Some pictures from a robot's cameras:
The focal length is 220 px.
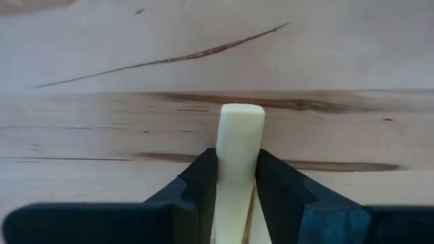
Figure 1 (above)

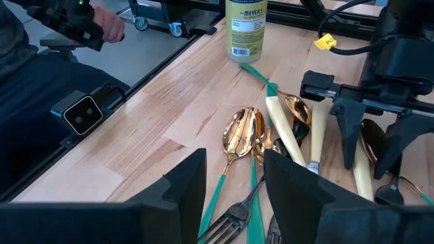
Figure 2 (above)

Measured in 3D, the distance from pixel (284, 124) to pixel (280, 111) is 23 mm.
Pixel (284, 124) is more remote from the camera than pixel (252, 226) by 67 mm.
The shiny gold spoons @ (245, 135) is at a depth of 274 mm.
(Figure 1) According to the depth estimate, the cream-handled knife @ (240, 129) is 95 mm from the camera.
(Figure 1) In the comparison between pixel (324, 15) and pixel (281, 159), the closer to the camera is pixel (324, 15).
